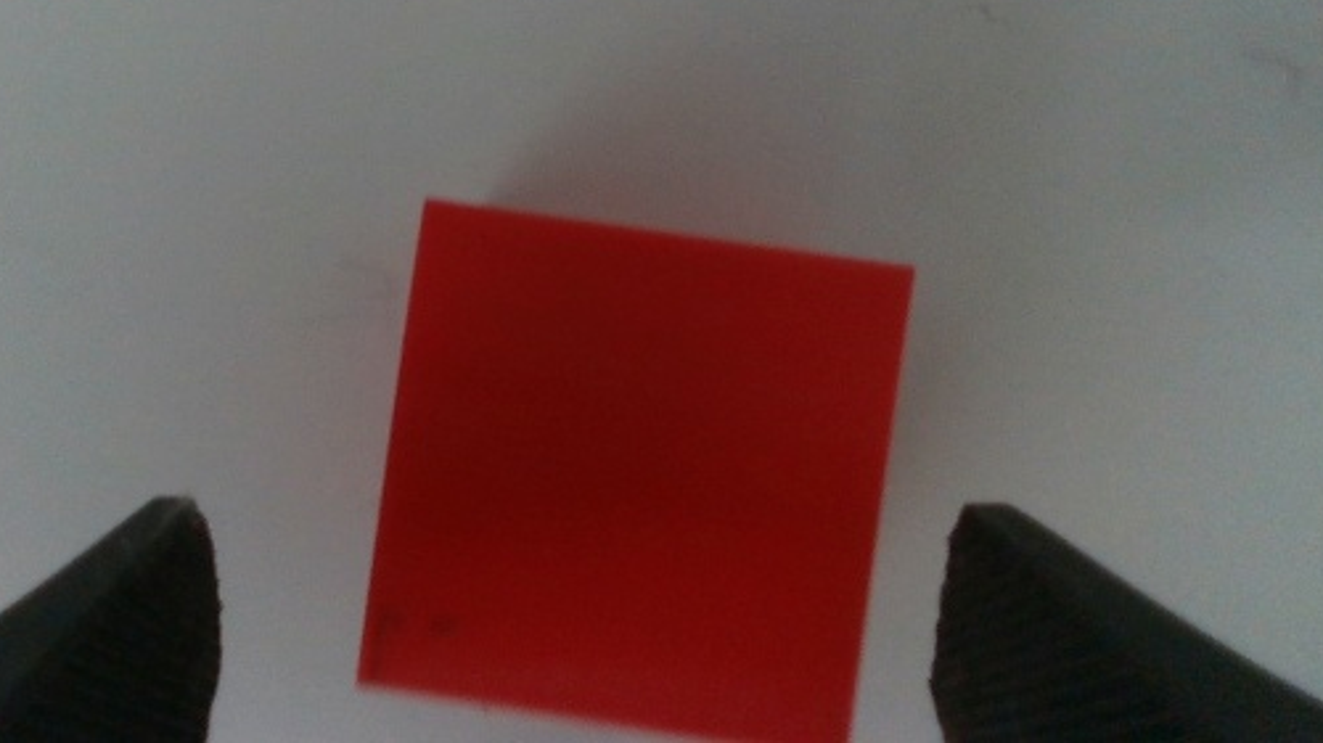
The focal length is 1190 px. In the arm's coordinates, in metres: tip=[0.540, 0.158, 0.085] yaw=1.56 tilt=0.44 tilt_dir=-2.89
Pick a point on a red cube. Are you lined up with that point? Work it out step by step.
Red cube: pixel (639, 434)
Spot straight below the gripper: (591, 548)
Gap right in the picture ≈ 0.006 m
Gap up in the picture ≈ 0.013 m
Picture right, in the arm's axes = (cos(yaw), sin(yaw)) = (cos(1.56), sin(1.56)) = (0.011, 1.000)
Picture up, in the arm's axes = (-sin(yaw), cos(yaw)) = (-1.000, 0.011)
Move = gap right * picture right + gap up * picture up = 0.006 * (0.011, 1.000) + 0.013 * (-1.000, 0.011) = (-0.013, 0.006) m
Goal = tip + move = (0.540, 0.158) + (-0.013, 0.006) = (0.527, 0.164) m
Length of the move = sqrt((-0.013)^2 + 0.006^2) = 0.014 m
Lined up (within 0.02 m)? 0.014 < 0.02, so yes
